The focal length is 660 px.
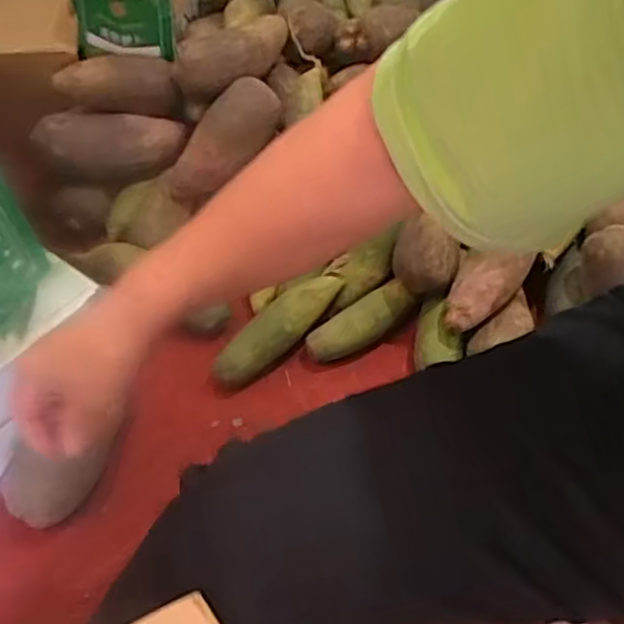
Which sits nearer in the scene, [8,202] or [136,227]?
[8,202]

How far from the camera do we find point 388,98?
318mm

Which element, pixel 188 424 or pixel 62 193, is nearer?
pixel 188 424

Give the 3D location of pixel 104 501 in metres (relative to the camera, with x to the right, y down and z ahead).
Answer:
(-0.223, 0.205, 0.693)

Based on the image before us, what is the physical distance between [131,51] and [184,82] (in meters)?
0.09

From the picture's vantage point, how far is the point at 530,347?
370 millimetres

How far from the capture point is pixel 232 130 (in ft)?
2.80

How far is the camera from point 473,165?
0.28 m

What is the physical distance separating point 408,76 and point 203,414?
534mm

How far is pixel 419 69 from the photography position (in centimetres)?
29.7

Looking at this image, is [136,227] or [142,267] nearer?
[142,267]

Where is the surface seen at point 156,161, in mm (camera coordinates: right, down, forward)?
(-213, -202, 936)

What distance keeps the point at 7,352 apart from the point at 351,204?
443 mm

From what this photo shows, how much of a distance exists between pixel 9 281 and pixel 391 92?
496mm

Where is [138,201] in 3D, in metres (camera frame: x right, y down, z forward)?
(-0.226, -0.141, 0.885)

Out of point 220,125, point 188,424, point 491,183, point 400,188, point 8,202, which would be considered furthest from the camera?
point 220,125

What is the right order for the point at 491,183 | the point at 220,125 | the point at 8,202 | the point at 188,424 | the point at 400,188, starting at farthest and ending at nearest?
1. the point at 220,125
2. the point at 188,424
3. the point at 8,202
4. the point at 400,188
5. the point at 491,183

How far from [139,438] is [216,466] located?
0.44m

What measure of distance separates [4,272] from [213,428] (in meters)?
0.27

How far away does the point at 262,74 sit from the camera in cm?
91.5

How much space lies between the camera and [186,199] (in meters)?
0.89

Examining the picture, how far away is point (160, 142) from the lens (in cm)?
92.0

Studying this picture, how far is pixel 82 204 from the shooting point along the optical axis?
3.055 feet
